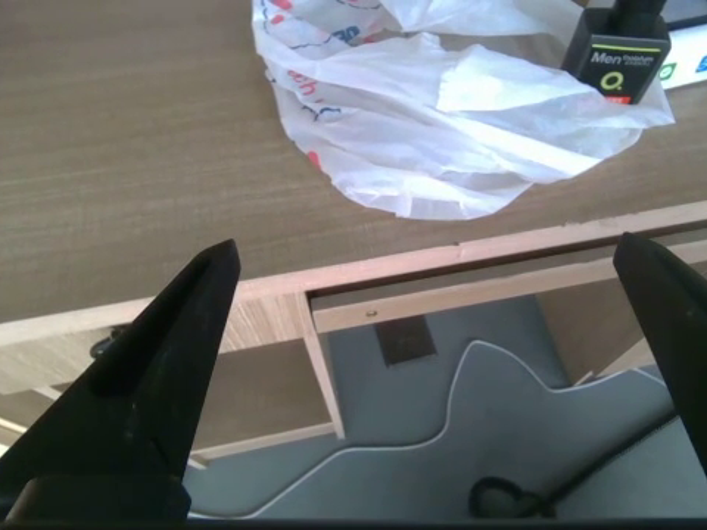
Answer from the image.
How far into the scene is pixel x=343, y=402, counting from the camera? Report lengths in cm.
Answer: 101.9 cm.
Give the depth of the bag at x=410, y=119 relative to the camera. Report lengths in cm.
Answer: 34.6 cm.
hey which is further back, pixel x=545, y=421 or pixel x=338, y=171
Answer: Pixel x=545, y=421.
How much farther off is pixel x=508, y=268 than pixel x=389, y=177? Report lengths in cm.
Answer: 11.7 cm.
What distance is pixel x=139, y=22 from the camera at? Report lengths in cm.
Answer: 51.8 cm.
Give an estimate of the distance between pixel x=508, y=268 and the bag at x=410, y=119. Report lengths in cm.
Answer: 19.3 cm.
